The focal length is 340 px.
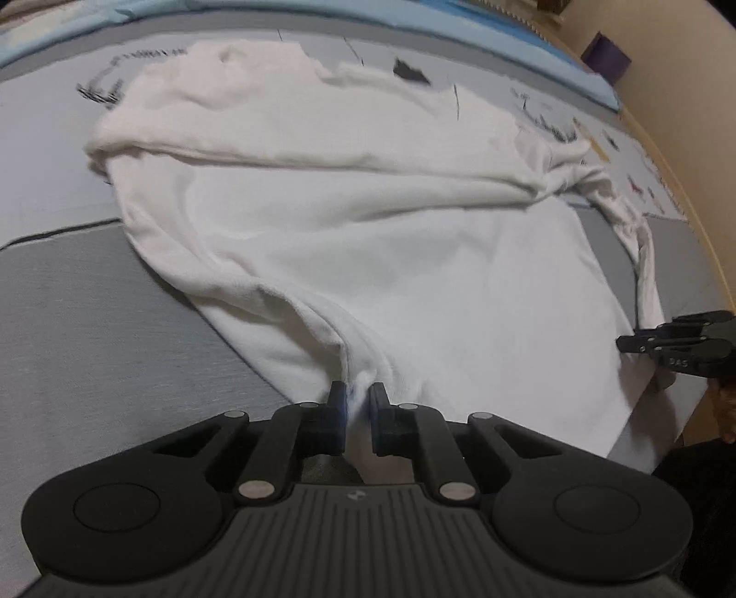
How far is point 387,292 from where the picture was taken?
23.0cm

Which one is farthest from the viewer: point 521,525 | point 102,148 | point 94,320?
point 102,148

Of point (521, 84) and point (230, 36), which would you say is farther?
point (521, 84)

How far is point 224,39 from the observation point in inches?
12.04

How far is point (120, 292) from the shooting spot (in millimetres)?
177

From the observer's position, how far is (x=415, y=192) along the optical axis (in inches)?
10.15

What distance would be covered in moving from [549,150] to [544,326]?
0.795 feet

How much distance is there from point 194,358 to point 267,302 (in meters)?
0.055

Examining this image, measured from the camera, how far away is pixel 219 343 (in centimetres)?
18.8

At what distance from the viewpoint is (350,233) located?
9.13 inches

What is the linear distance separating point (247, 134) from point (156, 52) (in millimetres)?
226

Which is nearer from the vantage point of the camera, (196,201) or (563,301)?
(196,201)

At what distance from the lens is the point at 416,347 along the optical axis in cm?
21.9

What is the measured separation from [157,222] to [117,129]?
10.7 cm

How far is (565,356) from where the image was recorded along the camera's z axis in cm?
26.1

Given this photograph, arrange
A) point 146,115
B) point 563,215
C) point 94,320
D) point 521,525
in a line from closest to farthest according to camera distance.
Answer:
point 521,525 → point 94,320 → point 146,115 → point 563,215

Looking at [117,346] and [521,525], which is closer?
[521,525]

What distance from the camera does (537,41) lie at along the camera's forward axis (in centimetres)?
76.0

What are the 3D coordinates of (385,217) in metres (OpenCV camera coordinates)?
(0.019, -0.069, 0.251)

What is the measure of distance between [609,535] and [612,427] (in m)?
0.300

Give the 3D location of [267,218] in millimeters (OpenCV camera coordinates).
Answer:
(-62, -61, 220)

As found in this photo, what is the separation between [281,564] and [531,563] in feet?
0.132

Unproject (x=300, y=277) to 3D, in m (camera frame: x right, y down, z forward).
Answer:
(-0.037, -0.020, 0.211)
